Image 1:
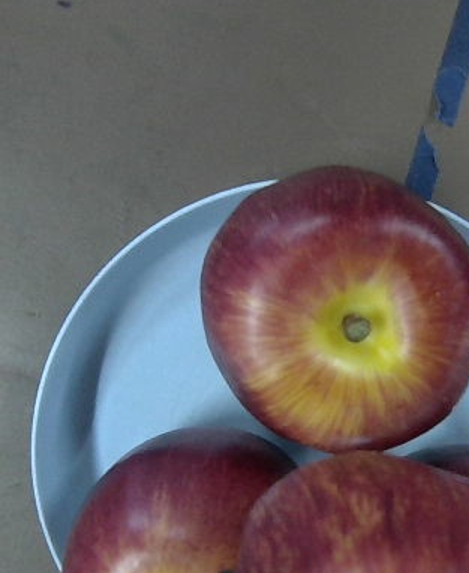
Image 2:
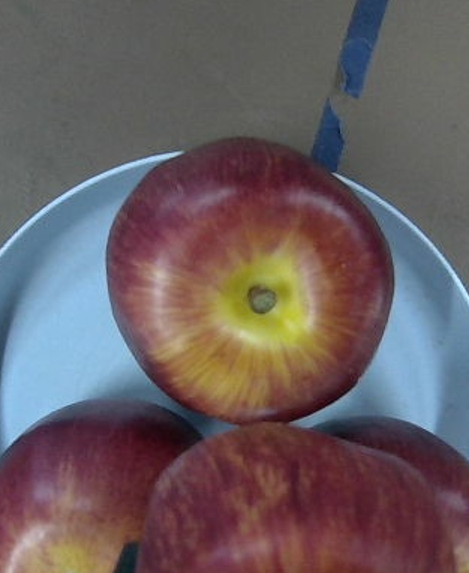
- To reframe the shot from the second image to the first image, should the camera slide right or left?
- Left
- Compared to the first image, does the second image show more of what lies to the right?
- Yes
